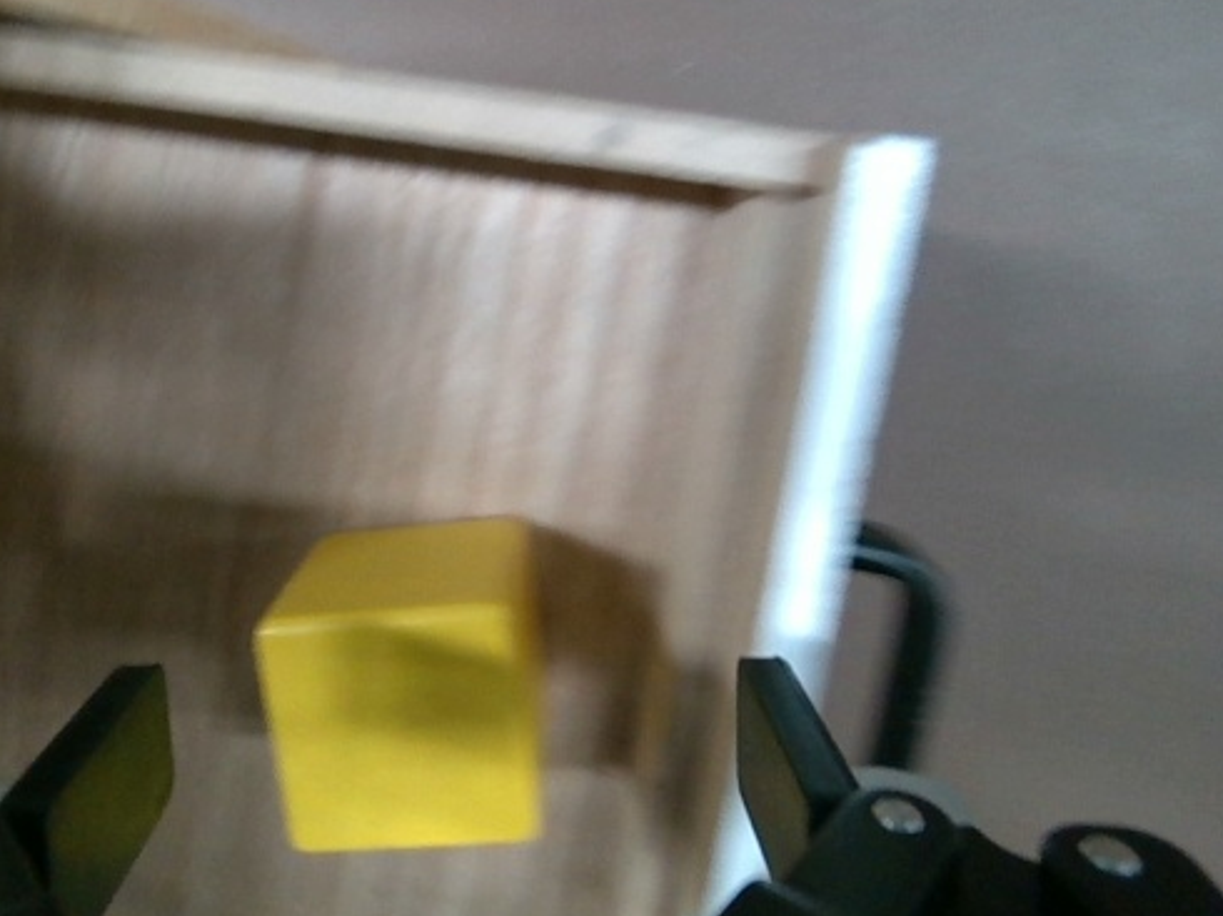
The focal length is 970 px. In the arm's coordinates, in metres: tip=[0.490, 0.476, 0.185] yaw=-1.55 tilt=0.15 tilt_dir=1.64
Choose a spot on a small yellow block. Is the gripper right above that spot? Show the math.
Small yellow block: pixel (398, 645)
Spot straight below the gripper: (457, 670)
Error right in the image ~ -0.010 m
Error up in the image ~ 0.004 m
Image right, in the arm's axes = (cos(yaw), sin(yaw)) = (cos(-1.55), sin(-1.55)) = (0.021, -1.000)
Image up, in the arm's axes = (-sin(yaw), cos(yaw)) = (1.000, 0.021)
Move = error right * image right + error up * image up = -0.010 * (0.021, -1.000) + 0.004 * (1.000, 0.021) = (0.004, 0.010) m
Target = tip + move = (0.490, 0.476) + (0.004, 0.010) = (0.494, 0.486) m
Length of the move = sqrt(0.004**2 + 0.010**2) = 0.011 m
Lined up (within 0.02 m)? 0.011 < 0.02, so yes
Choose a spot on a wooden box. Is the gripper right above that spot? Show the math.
Wooden box: pixel (265, 298)
Spot straight below the gripper: (457, 670)
Error right in the image ~ -0.050 m
Error up in the image ~ 0.060 m
Image right, in the arm's axes = (cos(yaw), sin(yaw)) = (cos(-1.55), sin(-1.55)) = (0.021, -1.000)
Image up, in the arm's axes = (-sin(yaw), cos(yaw)) = (1.000, 0.021)
Move = error right * image right + error up * image up = -0.050 * (0.021, -1.000) + 0.060 * (1.000, 0.021) = (0.059, 0.051) m
Target = tip + move = (0.490, 0.476) + (0.059, 0.051) = (0.549, 0.527) m
Length of the move = sqrt(0.059**2 + 0.051**2) = 0.078 m
Lined up (within 0.02 m)? 0.078 >= 0.02, so no
